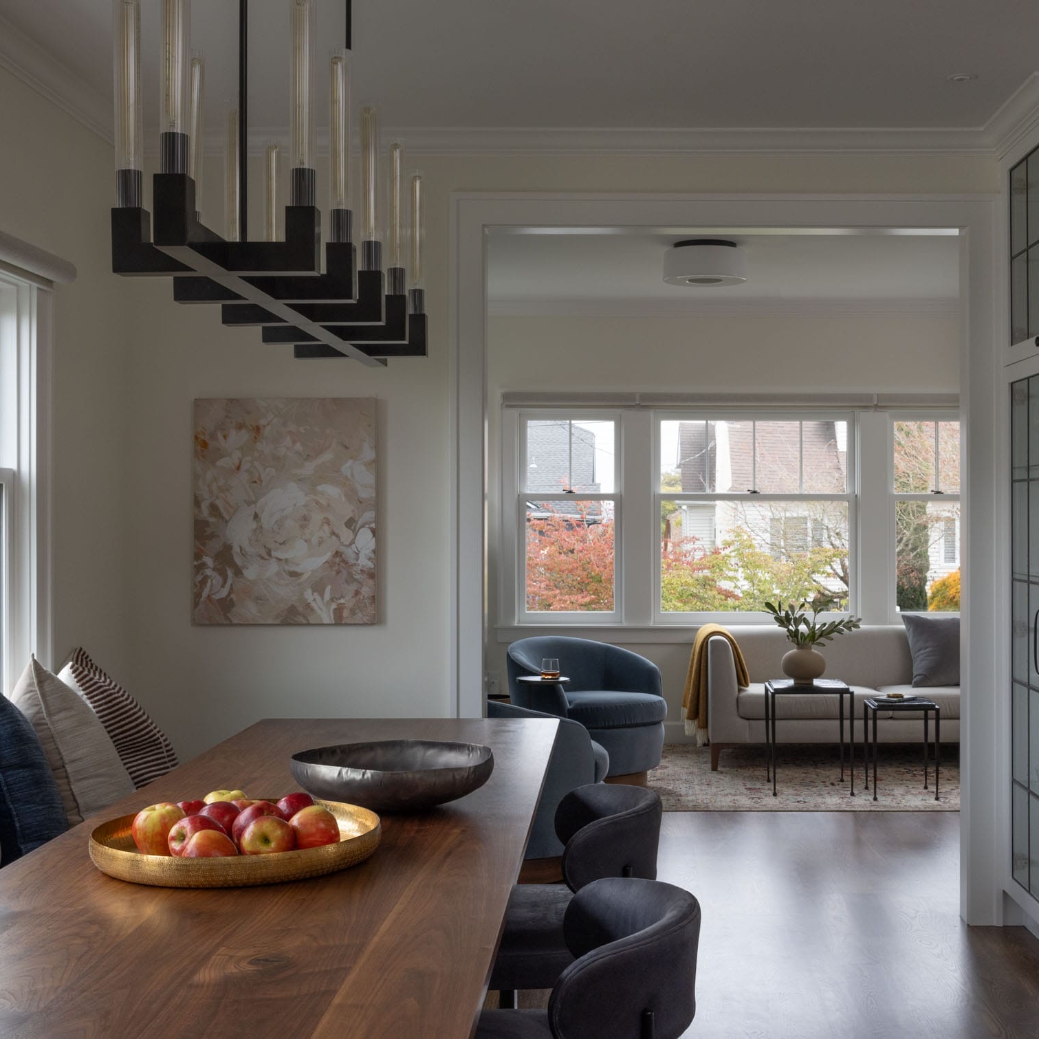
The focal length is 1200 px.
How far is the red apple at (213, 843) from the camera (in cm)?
181.1
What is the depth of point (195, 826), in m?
1.842
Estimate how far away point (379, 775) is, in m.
2.199
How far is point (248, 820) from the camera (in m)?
1.860
